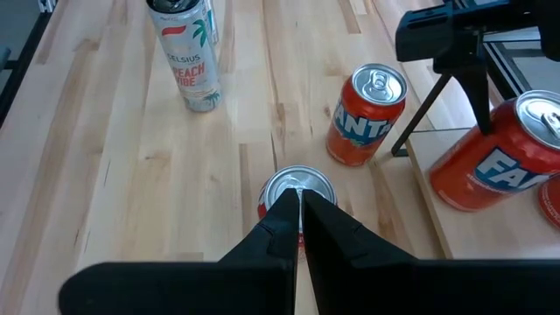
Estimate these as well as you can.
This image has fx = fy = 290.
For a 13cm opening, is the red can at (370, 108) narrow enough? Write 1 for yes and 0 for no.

1

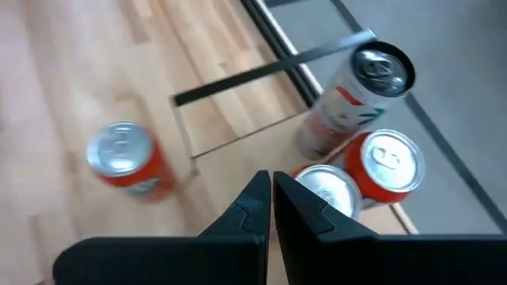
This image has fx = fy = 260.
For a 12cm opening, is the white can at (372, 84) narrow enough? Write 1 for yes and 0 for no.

1

